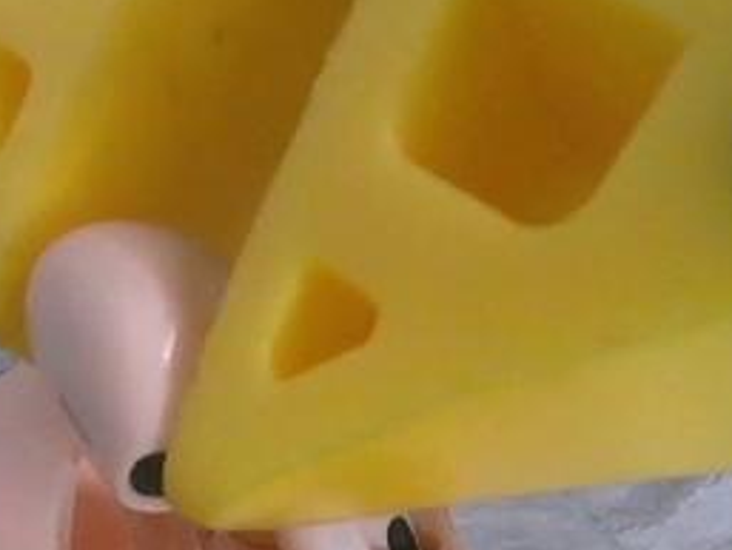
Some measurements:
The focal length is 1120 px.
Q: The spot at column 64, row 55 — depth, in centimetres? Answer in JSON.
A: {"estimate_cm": 6.3}
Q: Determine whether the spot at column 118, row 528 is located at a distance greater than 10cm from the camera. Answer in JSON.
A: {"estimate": false}
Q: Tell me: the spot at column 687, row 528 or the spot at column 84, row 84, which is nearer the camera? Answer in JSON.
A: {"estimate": "spot at column 84, row 84"}
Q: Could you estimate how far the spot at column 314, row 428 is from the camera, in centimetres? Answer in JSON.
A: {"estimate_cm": 5.3}
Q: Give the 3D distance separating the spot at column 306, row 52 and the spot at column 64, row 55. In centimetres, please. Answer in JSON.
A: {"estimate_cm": 1.7}
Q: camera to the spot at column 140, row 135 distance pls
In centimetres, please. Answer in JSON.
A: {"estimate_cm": 6.7}
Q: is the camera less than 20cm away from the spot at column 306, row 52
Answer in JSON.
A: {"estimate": true}
